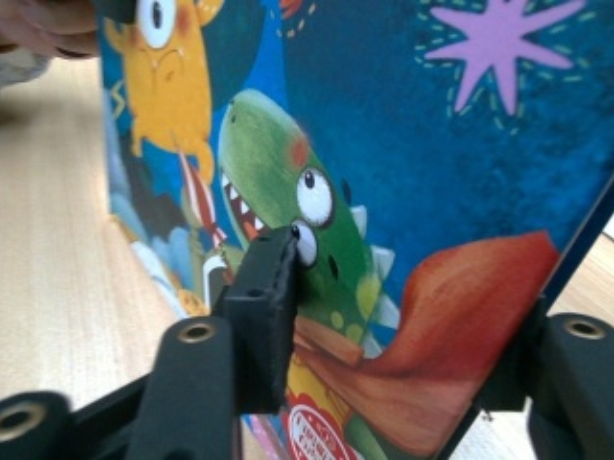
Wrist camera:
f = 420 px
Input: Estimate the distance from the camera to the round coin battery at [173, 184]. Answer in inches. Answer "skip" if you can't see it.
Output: skip
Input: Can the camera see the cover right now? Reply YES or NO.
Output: YES
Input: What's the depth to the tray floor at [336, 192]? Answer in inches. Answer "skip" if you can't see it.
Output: skip
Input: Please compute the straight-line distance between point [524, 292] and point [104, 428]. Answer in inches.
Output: 2.6
